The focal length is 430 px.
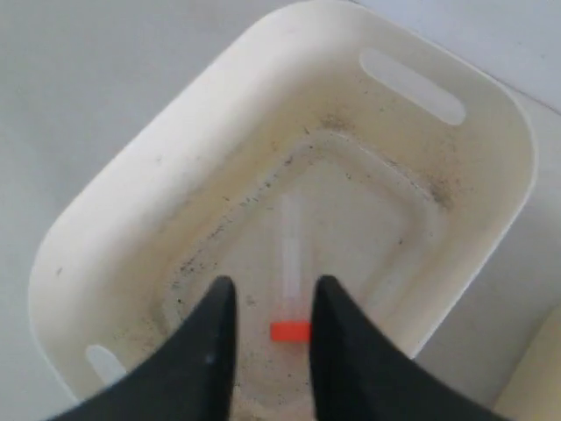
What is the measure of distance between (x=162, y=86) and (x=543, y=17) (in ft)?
1.034

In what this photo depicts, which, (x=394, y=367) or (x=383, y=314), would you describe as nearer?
(x=394, y=367)

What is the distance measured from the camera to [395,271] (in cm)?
32.7

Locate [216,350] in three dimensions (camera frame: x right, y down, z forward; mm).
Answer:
(-12, 30, 83)

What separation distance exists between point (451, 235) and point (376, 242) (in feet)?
0.180

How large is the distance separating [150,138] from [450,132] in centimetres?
17.8

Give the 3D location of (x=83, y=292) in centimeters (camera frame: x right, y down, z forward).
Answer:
(-11.4, 5.8, 25.4)

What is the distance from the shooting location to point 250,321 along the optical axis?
326 millimetres

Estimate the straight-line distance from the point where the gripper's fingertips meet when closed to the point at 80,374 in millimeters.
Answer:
152

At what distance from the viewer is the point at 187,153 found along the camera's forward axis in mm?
275

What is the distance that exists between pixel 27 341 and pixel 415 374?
14.52 inches

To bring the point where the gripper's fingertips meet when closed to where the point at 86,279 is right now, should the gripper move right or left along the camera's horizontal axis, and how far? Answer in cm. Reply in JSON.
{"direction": "left", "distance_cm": 11.2}

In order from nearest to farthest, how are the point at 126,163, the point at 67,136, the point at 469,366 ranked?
the point at 126,163
the point at 469,366
the point at 67,136

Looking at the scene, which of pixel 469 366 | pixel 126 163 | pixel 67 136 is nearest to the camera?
pixel 126 163

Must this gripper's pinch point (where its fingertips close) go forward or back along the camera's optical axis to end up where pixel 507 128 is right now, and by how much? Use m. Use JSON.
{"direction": "forward", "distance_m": 0.097}

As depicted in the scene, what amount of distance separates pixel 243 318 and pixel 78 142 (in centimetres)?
22.9

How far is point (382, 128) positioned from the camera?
323 millimetres

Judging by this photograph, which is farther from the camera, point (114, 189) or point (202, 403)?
point (114, 189)

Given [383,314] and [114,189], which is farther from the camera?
[383,314]

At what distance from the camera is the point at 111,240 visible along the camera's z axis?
0.859 ft

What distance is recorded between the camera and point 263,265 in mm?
339

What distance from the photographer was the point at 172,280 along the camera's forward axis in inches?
13.37

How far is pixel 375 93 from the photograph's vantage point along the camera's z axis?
11.65 inches

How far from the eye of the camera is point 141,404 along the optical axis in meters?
0.061

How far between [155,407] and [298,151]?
314 mm

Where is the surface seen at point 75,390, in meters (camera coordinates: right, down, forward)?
(-0.097, 0.094, 0.208)

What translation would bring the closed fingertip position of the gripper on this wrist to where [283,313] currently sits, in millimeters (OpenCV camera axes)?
(4, 59, 204)
